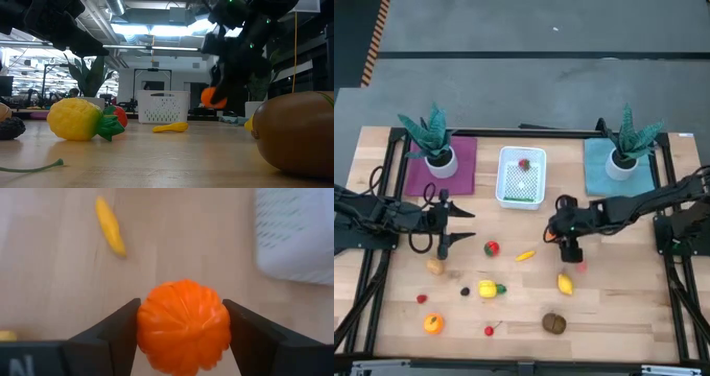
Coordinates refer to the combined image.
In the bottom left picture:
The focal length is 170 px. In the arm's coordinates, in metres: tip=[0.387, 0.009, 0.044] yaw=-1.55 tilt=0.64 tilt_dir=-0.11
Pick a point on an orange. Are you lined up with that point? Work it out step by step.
Orange: at (184, 324)
Going straight down, the gripper lands at: (182, 309)
Offset right in the image ≈ -0.005 m
Offset up in the image ≈ -0.010 m
Image right, in the arm's axes = (cos(yaw), sin(yaw)) = (cos(-1.55), sin(-1.55)) = (0.021, -1.000)
Image up, in the arm's axes = (-sin(yaw), cos(yaw)) = (1.000, 0.021)
Move = offset right · image right + offset up · image up = -0.005 · (0.021, -1.000) + (-0.010) · (1.000, 0.021) = (-0.010, 0.005) m
Goal = tip + move = (0.387, 0.009) + (-0.010, 0.005) = (0.377, 0.014) m
Length of the move = √((-0.010)² + 0.005²) = 0.011 m
Lined up (within 0.02 m)? 0.011 < 0.02, so yes
